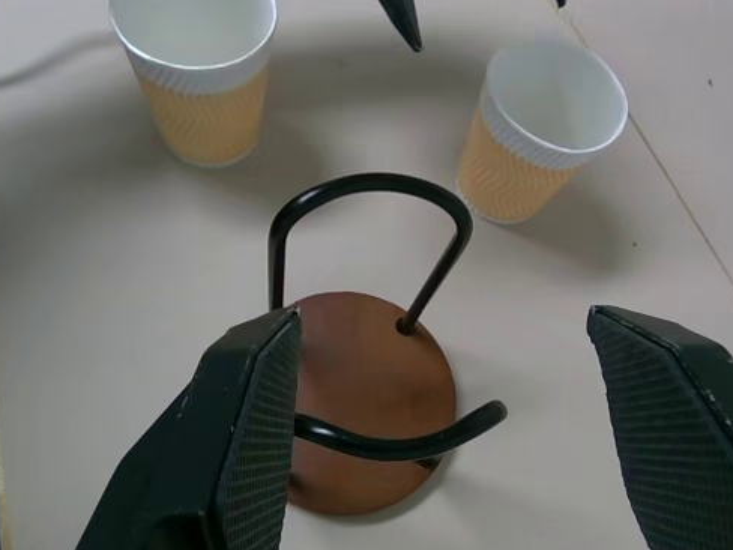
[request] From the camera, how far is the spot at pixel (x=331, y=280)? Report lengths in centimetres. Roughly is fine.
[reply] 31 centimetres
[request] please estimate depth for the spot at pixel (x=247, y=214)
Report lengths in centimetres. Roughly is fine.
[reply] 32 centimetres
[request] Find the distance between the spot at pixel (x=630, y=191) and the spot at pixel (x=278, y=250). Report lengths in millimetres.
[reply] 265 millimetres
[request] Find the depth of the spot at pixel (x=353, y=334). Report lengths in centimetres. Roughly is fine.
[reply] 30 centimetres
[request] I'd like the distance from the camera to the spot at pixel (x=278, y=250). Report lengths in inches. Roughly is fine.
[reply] 8 inches
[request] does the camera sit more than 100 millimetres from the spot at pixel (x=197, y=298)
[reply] yes
